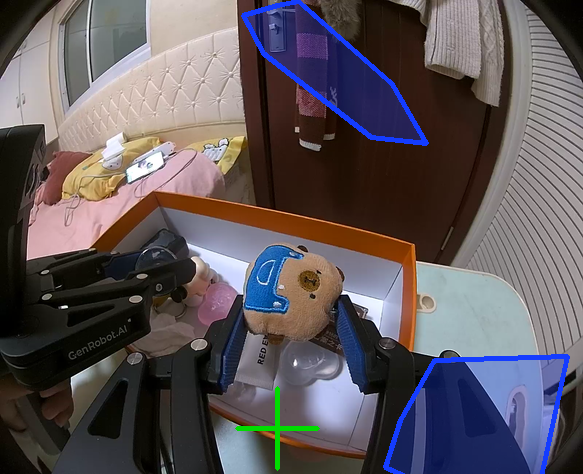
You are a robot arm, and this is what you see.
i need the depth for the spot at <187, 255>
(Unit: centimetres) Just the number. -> 20.5
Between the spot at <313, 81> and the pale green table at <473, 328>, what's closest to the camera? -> pale green table at <473, 328>
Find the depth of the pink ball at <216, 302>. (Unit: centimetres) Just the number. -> 16.3
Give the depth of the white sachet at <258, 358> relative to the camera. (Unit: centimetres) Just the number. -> 13.7
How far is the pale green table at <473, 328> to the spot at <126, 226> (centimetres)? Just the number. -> 33.6
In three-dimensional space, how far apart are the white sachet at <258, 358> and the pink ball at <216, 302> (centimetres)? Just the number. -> 5.5
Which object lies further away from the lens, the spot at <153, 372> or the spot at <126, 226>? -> spot at <126, 226>
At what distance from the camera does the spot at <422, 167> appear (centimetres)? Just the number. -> 55.8
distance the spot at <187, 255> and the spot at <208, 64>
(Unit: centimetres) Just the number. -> 67.5
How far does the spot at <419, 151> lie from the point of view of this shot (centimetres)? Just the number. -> 52.9
